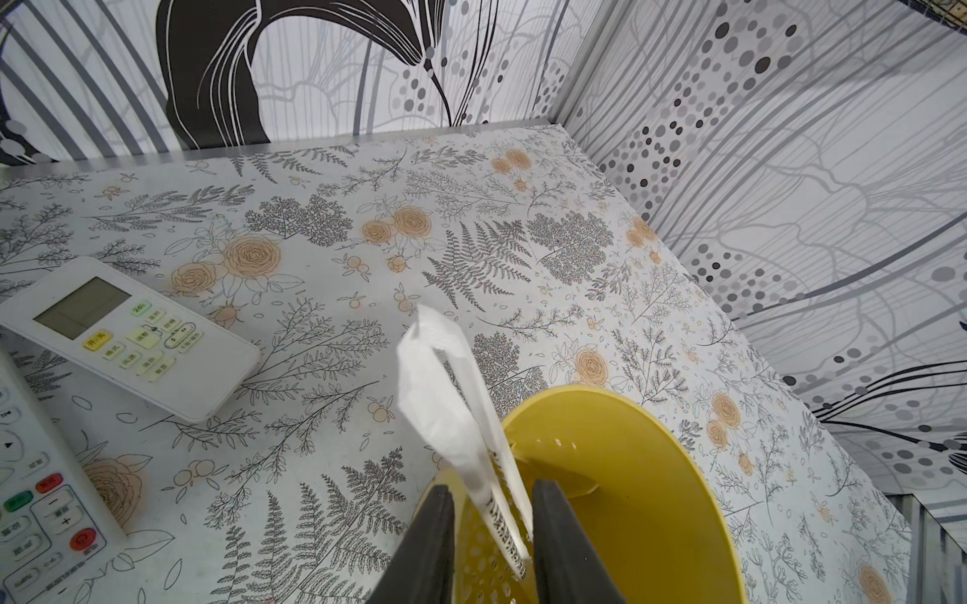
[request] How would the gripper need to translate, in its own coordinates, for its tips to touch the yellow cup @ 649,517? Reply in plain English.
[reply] To get to the yellow cup @ 649,517: 8 cm to the right, 8 cm down and 4 cm forward.
